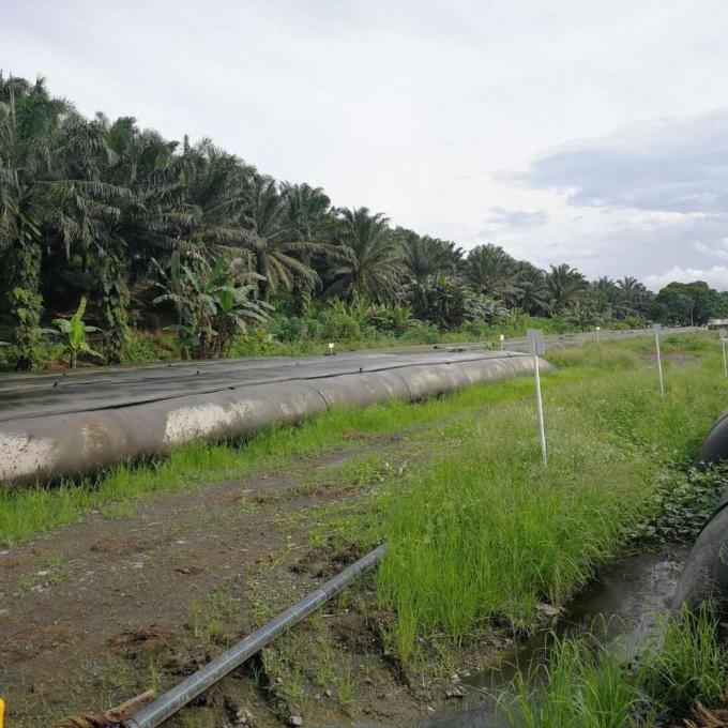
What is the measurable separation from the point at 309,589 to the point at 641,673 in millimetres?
1933

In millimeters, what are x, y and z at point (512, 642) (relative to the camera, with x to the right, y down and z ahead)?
(870, 1636, 3760)

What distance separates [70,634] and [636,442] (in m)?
7.07

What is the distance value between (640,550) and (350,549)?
8.08ft

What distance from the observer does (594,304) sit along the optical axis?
6750 cm

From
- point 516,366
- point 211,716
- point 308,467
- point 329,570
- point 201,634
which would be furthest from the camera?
point 516,366

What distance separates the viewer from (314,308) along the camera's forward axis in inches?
1489

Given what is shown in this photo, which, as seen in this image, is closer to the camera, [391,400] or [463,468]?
[463,468]

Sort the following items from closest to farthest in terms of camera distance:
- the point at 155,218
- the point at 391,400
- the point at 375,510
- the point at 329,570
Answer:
the point at 329,570, the point at 375,510, the point at 391,400, the point at 155,218

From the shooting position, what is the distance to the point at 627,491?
559cm

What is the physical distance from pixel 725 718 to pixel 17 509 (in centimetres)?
543

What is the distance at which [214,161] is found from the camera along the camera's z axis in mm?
28906

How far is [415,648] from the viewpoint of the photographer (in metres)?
3.54

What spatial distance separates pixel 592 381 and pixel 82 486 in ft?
34.8

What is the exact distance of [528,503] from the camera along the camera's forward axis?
4.83 metres

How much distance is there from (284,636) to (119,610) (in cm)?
107

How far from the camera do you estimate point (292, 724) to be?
2883 millimetres

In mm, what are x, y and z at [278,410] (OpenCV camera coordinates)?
(-1239, 678, 9328)

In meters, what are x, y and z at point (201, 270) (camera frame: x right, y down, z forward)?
(-6.63, -3.83, 26.22)

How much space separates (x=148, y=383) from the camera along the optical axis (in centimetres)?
1166

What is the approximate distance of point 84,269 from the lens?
85.4 feet

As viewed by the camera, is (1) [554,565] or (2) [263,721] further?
(1) [554,565]

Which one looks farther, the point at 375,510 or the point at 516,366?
the point at 516,366
